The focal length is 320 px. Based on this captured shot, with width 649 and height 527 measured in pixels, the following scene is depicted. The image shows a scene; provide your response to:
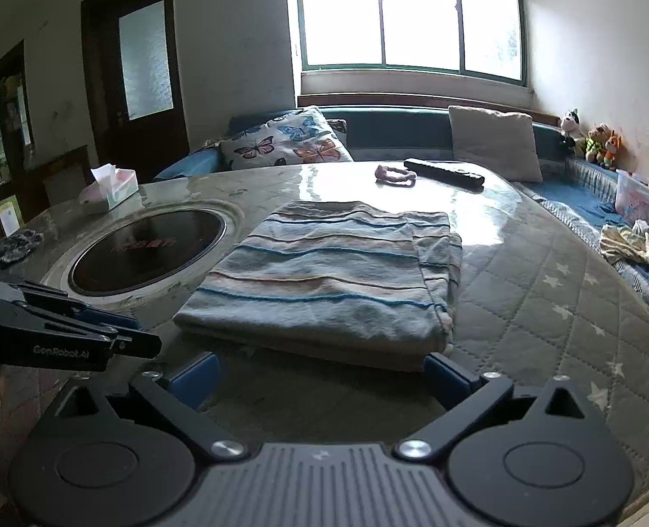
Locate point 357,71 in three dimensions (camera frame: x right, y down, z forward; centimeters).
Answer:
(27.0, -157.6, 229.0)

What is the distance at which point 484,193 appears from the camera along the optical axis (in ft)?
1.592

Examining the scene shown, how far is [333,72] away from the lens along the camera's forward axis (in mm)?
2296

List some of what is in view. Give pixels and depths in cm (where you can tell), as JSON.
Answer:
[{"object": "folded blue-and-beige striped cloth", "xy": [325, 277], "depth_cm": 24.1}, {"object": "pink band", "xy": [395, 176]}, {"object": "tissue box", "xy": [112, 188], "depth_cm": 54.9}, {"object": "quilted grey tabletop", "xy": [536, 307], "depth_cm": 23.6}, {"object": "remote control", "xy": [444, 172], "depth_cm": 55.5}]

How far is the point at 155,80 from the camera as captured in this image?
6.830ft

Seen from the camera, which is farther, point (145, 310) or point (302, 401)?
point (145, 310)

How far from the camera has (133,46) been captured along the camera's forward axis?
187.1cm

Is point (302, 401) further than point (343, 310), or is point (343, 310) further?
point (343, 310)

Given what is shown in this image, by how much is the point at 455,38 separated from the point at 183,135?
244.8 cm

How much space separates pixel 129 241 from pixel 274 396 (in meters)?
0.365

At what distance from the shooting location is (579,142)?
5.208 feet

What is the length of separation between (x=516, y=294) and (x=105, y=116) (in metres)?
2.927

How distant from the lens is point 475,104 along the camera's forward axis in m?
2.182

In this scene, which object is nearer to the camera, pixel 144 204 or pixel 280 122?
pixel 144 204

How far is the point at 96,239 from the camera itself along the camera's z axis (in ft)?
1.434

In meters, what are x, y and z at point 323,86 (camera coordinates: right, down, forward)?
(-0.001, -1.452, 2.352)

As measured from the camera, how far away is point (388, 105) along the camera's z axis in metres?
2.133

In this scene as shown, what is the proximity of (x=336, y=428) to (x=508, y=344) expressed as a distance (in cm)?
14.1
